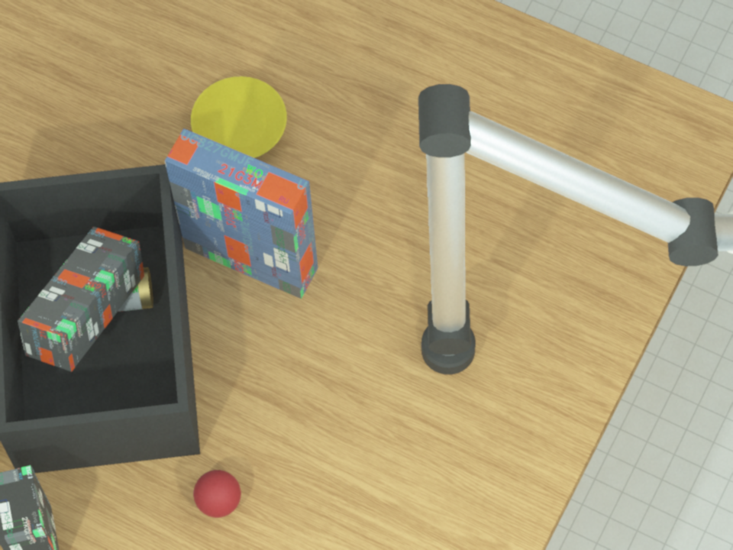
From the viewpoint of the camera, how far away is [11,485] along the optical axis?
2.783 metres

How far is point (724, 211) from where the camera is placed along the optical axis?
12.444 ft

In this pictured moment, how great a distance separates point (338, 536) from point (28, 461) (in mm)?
446

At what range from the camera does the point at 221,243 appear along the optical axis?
119.30 inches

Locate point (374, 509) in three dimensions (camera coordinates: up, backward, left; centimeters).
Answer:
(-33.0, -293.8, -1.1)

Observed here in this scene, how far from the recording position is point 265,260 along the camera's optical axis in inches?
118.53

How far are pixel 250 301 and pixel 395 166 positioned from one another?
30.9cm

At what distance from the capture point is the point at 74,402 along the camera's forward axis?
3013mm

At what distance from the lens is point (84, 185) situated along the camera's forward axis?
298.5 cm

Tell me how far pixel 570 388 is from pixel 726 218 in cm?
52.6

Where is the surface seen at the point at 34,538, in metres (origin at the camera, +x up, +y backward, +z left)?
(-0.350, -2.779, 0.440)

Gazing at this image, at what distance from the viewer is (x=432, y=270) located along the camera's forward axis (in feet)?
9.065

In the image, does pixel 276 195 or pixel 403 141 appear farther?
pixel 403 141

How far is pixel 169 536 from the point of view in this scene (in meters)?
2.928

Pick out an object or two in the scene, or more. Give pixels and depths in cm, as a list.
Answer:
- plate (240, 114): 320.4 cm

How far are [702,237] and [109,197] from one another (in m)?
0.933

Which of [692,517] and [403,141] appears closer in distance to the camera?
[403,141]

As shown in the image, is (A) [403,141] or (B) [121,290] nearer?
(B) [121,290]
